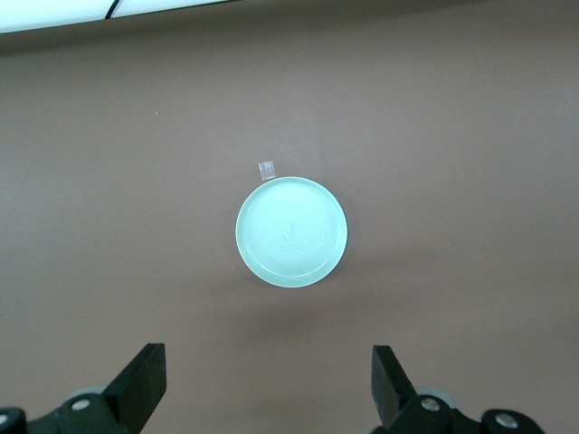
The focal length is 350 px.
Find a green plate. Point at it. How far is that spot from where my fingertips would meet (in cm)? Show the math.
Where the fingertips would meet: pixel (270, 353), depth: about 16.4 cm
Green plate: pixel (290, 228), depth: about 59.4 cm
Ahead = object depth - fingertip depth = 59.4 - 16.4 = 43.0 cm
Right of the fingertips: about 0.8 cm
Down from the fingertips: about -5.0 cm
Distance = sqrt(ahead^2 + right^2 + down^2) = sqrt(43.0^2 + 0.8^2 + (-5.0)^2) = 43.3 cm
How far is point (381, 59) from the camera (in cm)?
57.6
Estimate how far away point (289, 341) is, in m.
0.606
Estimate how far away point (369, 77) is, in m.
0.578
